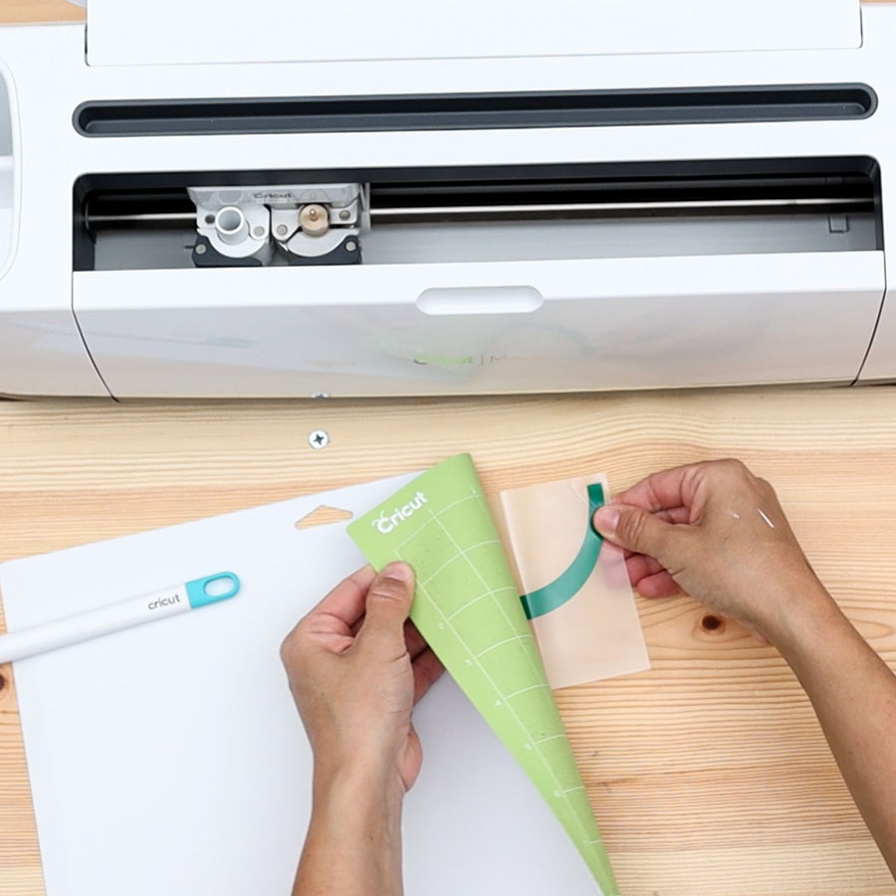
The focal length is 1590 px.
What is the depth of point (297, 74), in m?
0.722
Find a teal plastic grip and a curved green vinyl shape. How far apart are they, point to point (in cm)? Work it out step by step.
Teal plastic grip: at (202, 589), depth ≈ 80.0 cm
Curved green vinyl shape: at (572, 570), depth ≈ 80.3 cm
Gap in the image plane ≈ 18.6 cm
Depth gap = 80.3 - 80.0 = 0.3 cm
Distance = √(gap in the image plane² + depth gap²) = √(18.6² + 0.3²) = 18.6 cm
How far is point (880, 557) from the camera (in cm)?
80.4
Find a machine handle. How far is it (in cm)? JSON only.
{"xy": [480, 300], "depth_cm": 72.3}
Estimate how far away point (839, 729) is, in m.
0.733
